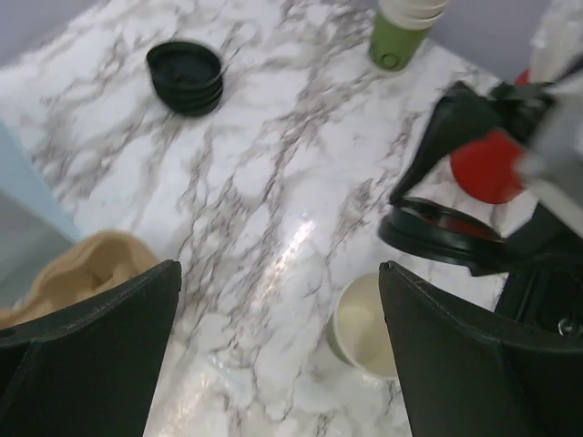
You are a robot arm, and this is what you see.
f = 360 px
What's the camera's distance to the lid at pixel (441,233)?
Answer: 21.4 cm from the camera.
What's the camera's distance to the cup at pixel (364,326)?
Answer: 39.9 cm from the camera.
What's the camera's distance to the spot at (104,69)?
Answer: 49.7 cm from the camera.
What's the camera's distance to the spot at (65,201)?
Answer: 41.7 cm from the camera.
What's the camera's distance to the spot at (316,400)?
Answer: 36.4 cm from the camera.
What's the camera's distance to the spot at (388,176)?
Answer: 48.0 cm from the camera.
